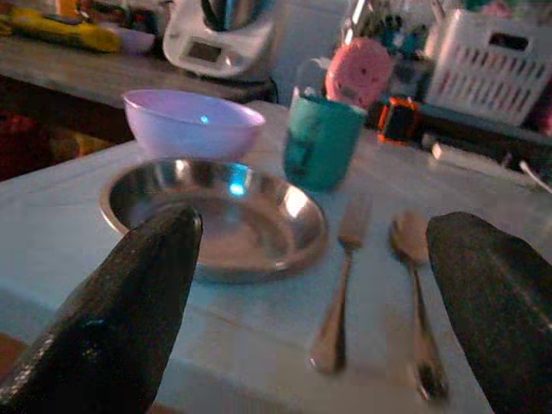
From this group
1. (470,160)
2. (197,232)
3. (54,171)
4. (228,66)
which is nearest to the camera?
(197,232)

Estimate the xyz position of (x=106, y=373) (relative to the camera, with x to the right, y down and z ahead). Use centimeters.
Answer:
(-2.8, 2.9, 5.8)

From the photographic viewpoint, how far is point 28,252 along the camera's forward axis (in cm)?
20.0

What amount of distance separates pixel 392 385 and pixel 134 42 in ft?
3.833

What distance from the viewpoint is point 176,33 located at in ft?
3.163

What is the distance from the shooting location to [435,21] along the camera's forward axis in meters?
0.904

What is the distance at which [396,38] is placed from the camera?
98.0cm

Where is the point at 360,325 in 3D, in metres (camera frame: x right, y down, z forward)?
(0.050, 0.073, 0.203)

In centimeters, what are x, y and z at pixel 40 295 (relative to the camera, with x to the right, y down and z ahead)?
(-12.4, 5.0, 18.4)

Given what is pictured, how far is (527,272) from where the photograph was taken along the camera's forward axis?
68 millimetres

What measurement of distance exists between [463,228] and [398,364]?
125 millimetres

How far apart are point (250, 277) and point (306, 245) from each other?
52 millimetres

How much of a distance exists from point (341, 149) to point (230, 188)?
12.9 cm

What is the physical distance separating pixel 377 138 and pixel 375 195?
0.367 m

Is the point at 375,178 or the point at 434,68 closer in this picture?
the point at 375,178

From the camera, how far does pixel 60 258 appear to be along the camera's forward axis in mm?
201

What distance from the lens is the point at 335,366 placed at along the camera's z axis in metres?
0.172

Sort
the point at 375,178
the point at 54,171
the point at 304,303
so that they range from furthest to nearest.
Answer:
the point at 375,178 → the point at 54,171 → the point at 304,303

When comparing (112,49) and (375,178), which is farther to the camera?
(112,49)

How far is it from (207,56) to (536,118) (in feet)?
2.671

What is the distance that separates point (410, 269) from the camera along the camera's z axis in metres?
0.270

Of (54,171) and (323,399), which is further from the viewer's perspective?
(54,171)

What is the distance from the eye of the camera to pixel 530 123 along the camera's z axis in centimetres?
80.5
